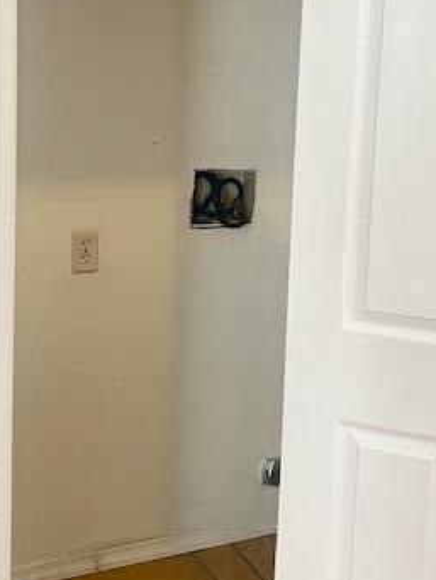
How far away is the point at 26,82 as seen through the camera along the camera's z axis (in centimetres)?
206

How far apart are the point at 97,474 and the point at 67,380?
318 millimetres

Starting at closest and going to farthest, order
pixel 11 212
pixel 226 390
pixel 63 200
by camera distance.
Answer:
pixel 11 212 → pixel 63 200 → pixel 226 390

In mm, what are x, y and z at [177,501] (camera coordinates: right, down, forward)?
(-129, 657, 2601)

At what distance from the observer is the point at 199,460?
2.60 metres

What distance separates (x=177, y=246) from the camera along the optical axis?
2.38 m

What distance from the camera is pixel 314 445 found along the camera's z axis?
1565 mm

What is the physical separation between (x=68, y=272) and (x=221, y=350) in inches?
22.6

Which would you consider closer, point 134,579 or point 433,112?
point 433,112

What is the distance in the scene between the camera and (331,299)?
1490 mm

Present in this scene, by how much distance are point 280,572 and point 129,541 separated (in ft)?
3.37

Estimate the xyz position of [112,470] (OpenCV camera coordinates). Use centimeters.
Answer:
(-32, 54, 246)

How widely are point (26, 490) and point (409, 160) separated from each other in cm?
151

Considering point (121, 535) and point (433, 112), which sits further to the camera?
point (121, 535)

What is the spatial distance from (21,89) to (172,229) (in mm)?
600

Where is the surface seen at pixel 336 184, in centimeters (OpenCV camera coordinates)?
(22, -19, 144)

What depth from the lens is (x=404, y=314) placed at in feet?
4.81

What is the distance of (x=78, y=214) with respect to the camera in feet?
7.24

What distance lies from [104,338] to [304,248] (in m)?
1.01

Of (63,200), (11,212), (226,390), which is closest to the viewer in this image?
(11,212)

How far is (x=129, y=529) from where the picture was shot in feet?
8.35

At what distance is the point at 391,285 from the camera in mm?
1455
